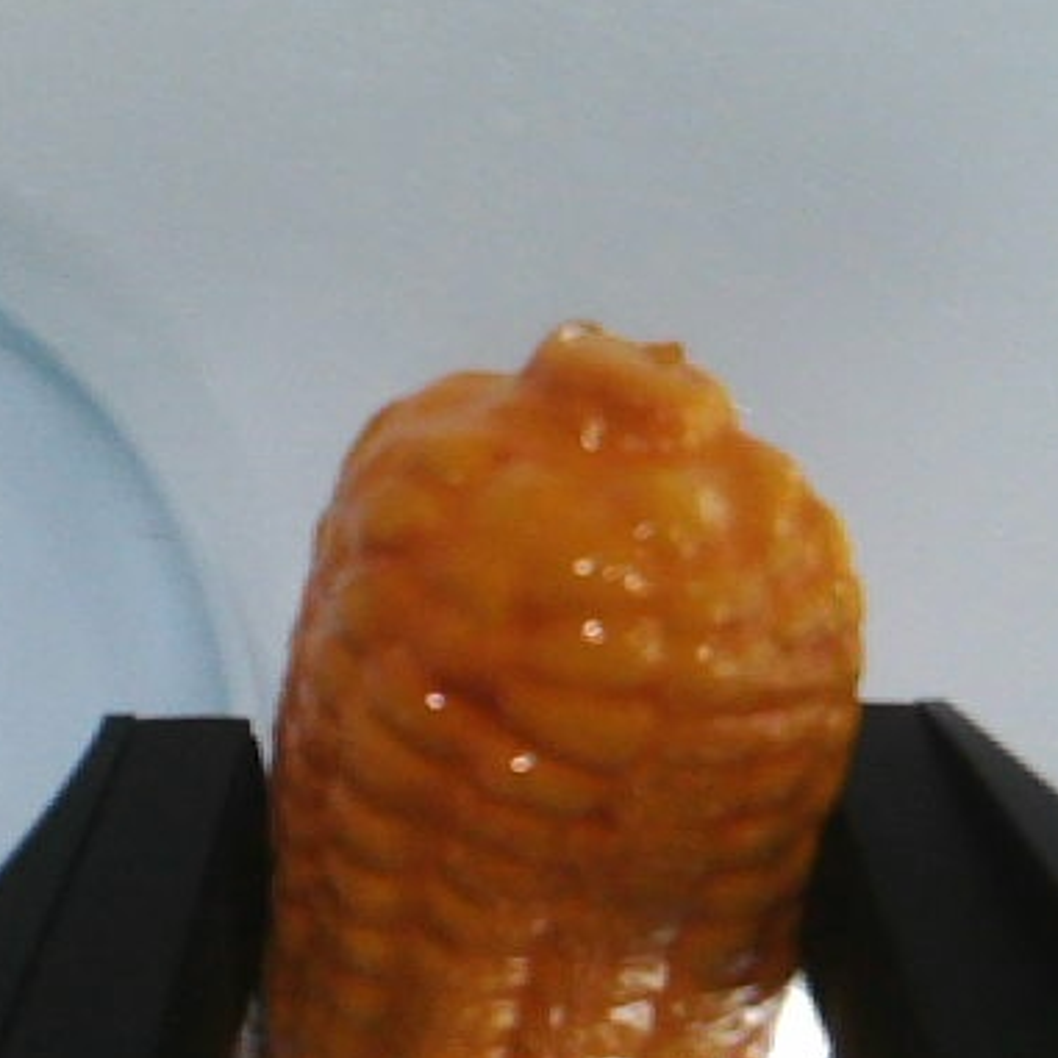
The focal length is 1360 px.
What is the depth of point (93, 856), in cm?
9.1
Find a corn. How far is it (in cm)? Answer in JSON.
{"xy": [573, 709], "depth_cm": 8.9}
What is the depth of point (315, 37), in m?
0.230
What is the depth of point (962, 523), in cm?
22.8
